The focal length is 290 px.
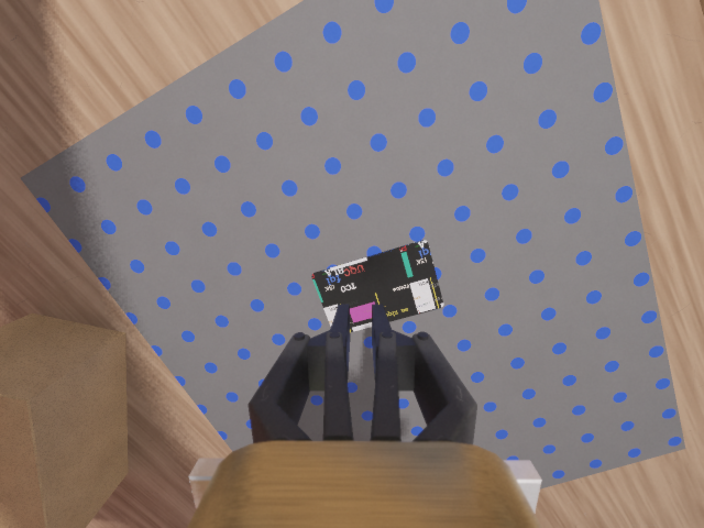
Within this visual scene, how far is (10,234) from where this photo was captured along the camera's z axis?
21.3 centimetres

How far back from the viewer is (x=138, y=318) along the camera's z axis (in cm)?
23.0

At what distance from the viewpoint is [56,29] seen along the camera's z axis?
17.3 centimetres

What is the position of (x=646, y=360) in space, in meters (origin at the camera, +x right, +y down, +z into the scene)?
(0.226, 0.074, 0.226)

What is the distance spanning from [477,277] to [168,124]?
22.9cm

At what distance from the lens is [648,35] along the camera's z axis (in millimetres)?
164

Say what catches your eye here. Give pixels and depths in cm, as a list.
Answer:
- box (61, 421): 19.2 cm
- card (382, 282): 21.3 cm

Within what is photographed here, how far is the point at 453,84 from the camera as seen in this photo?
0.570 ft

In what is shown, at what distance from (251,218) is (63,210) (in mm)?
132

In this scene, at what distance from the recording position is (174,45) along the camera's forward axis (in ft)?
0.57

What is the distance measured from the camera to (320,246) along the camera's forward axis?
207 millimetres

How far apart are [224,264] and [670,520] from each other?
18.43 inches

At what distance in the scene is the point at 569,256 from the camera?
0.20 metres

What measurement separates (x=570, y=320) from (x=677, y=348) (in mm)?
88

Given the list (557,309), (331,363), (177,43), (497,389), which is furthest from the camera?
(497,389)

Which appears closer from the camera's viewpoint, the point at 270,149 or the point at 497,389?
the point at 270,149

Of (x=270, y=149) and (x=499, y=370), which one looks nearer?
(x=270, y=149)

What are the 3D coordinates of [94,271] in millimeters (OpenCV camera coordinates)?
(-191, 5, 219)
